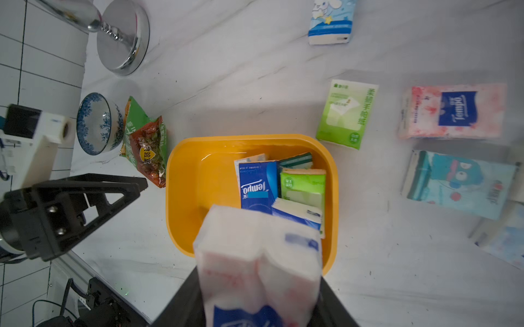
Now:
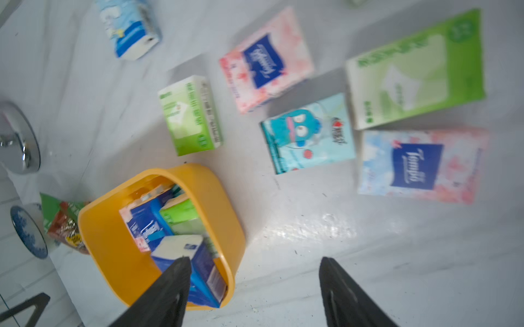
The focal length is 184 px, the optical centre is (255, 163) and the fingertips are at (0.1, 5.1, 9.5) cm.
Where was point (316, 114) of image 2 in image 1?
[484, 170]
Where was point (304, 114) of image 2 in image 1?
[472, 165]
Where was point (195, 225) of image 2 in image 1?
[314, 199]
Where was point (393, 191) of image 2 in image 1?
[520, 262]
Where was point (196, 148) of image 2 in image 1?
[342, 141]
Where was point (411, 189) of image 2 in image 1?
out of view
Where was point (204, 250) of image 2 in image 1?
[320, 223]
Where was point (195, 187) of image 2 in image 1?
[335, 170]
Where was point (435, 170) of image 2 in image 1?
out of view
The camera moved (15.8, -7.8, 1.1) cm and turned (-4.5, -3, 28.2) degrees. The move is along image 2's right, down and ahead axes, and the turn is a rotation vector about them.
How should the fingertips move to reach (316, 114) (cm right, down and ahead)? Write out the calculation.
Same point in image 1: (484, 170)
Lens distortion: small
Corrected for the turn = (484, 170) rotated by (4.5, 3, -28.2) degrees = (486, 34)
Disparity in x = 486 - 316 = 170 px
Pixels from centre = 486 - 255 = 231 px
Depth = (focal length * move right - pixels from centre * move ahead) / disparity = (184 * 15.8 - 231 * 1.1) / 170 = (2907.2 - 254.1) / 170 = 2653.1 / 170 = 15.6 cm
Right of the camera ≈ 5.2 cm
Down from the camera ≈ -3.9 cm
Offset = (right, down, depth) - fingertips = (5.2, -3.9, 15.6) - (0.1, 5.1, 9.5) = (5.1, -9.0, 6.1) cm
Would closing now pinch that exact spot? no
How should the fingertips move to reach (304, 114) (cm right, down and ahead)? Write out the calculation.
Same point in image 1: (472, 165)
Lens distortion: small
Corrected for the turn = (472, 165) rotated by (4.5, 3, -28.2) degrees = (471, 36)
Disparity in x = 471 - 304 = 167 px
Pixels from centre = 471 - 255 = 216 px
Depth = (focal length * move right - pixels from centre * move ahead) / disparity = (184 * 15.8 - 216 * 1.1) / 167 = (2907.2 - 237.6) / 167 = 2669.6 / 167 = 16.0 cm
Right of the camera ≈ 4.3 cm
Down from the camera ≈ -4.0 cm
Offset = (right, down, depth) - fingertips = (4.3, -4.0, 16.0) - (0.1, 5.1, 9.5) = (4.2, -9.1, 6.5) cm
Would closing now pinch that exact spot? no
